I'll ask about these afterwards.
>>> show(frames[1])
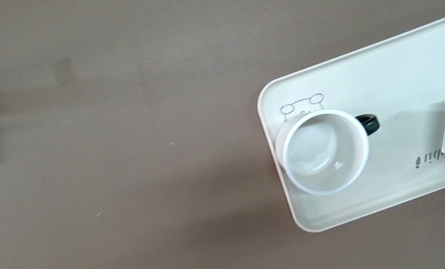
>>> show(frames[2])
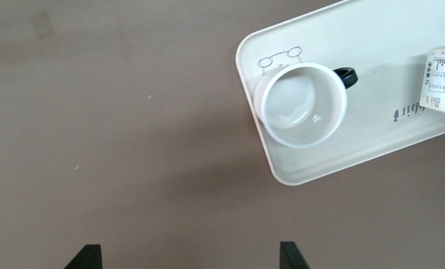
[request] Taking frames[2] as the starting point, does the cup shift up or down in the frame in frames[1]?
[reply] down
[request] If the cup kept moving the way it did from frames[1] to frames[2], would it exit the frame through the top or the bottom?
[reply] the top
